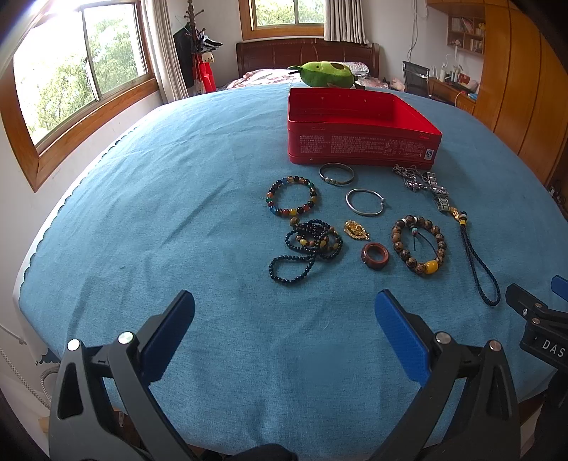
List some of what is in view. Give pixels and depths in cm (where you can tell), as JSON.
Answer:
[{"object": "blue cloth", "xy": [178, 213], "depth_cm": 26.7}, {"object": "brown ring", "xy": [375, 255]}, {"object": "gold pendant", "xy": [357, 229], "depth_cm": 22.9}, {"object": "multicoloured bead bracelet", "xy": [292, 196]}, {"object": "brown wooden bead bracelet", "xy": [419, 245]}, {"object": "green plush toy", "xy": [325, 75], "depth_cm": 56.6}]

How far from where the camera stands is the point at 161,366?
0.214 feet

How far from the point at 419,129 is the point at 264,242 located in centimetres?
36.3

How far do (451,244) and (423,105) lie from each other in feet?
2.116

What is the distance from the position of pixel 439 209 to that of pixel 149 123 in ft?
2.713

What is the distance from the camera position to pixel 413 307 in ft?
0.561

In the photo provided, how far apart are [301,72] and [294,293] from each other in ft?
2.365

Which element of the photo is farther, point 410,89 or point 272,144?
point 410,89

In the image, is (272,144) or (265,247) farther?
(272,144)

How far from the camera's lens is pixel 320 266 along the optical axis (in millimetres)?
207

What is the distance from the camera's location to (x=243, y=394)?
0.135 meters

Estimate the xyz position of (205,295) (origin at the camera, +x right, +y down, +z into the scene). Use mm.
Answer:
(-76, 59, 193)

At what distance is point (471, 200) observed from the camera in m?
0.254

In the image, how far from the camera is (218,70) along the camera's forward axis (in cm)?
217.5

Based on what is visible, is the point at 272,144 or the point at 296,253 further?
the point at 272,144

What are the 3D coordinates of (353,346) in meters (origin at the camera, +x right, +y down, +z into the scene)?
(0.055, 0.092, 0.155)

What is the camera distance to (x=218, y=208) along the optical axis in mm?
267

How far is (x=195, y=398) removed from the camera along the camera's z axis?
0.427ft
